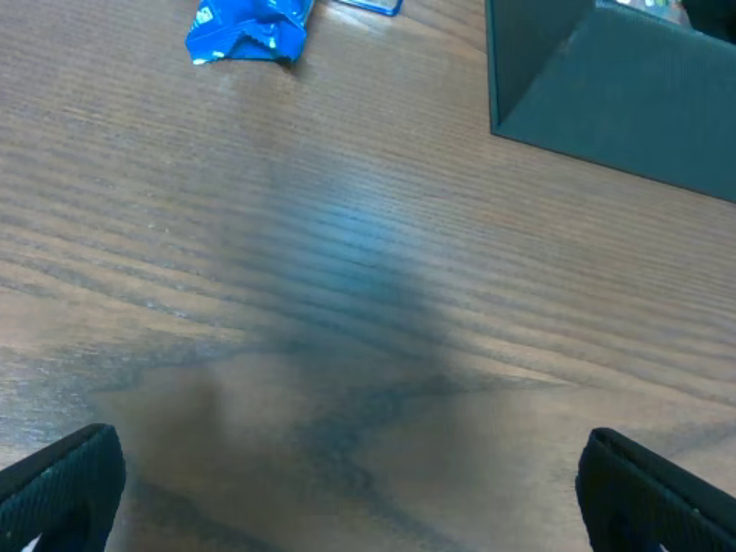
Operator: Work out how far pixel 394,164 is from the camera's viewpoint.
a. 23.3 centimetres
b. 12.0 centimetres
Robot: a. 23.3 centimetres
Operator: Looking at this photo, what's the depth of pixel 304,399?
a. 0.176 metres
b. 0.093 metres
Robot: a. 0.176 metres
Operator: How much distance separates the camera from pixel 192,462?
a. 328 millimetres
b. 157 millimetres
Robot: b. 157 millimetres
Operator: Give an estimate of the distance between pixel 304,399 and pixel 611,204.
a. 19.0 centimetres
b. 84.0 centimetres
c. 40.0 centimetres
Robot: a. 19.0 centimetres
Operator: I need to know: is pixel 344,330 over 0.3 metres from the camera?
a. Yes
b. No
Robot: b. No
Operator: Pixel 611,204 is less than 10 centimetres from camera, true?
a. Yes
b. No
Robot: b. No
